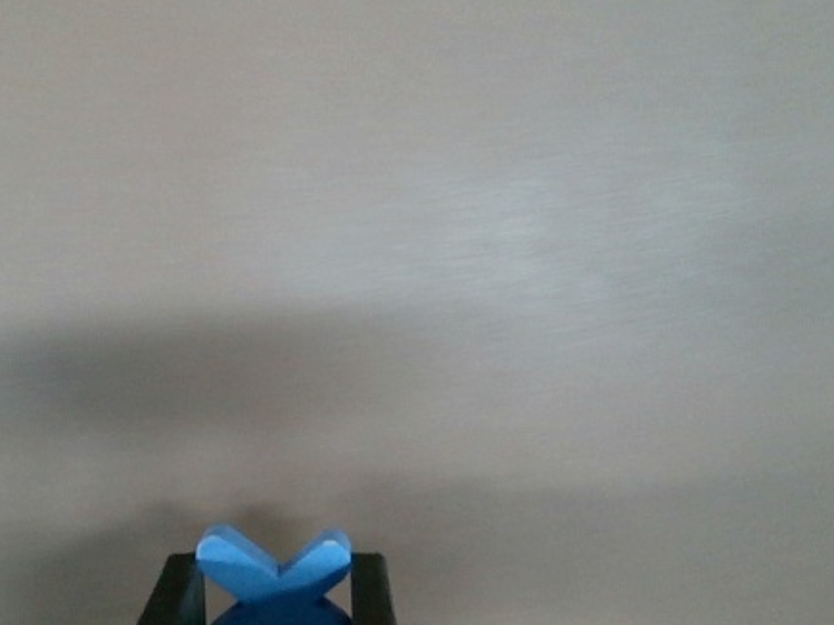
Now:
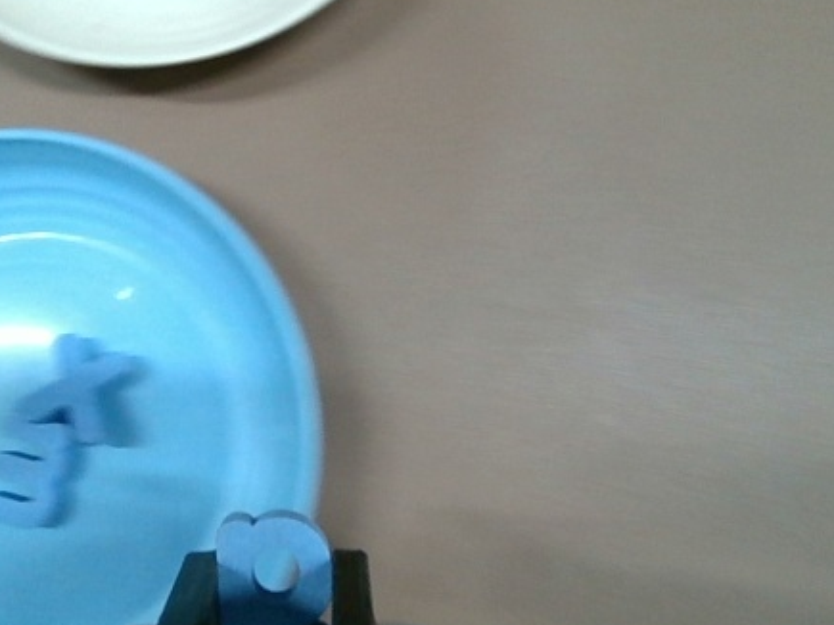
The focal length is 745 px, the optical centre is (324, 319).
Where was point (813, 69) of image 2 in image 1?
out of view
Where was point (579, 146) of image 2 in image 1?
out of view
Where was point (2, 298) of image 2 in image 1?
out of view
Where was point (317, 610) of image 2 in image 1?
moved
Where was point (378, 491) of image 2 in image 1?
out of view
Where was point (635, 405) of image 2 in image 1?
out of view
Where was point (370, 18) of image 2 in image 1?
out of view
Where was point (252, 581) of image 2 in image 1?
moved
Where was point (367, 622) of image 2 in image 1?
on the gripper
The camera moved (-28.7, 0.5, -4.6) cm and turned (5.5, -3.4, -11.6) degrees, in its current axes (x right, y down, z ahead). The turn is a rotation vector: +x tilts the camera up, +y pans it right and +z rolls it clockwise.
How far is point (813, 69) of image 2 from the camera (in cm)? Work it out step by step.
Match in image 1: out of view, so can't triangulate
Depth ≈ 25.2 cm
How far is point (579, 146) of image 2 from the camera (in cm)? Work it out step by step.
Match in image 1: out of view, so can't triangulate
Depth ≈ 25.3 cm
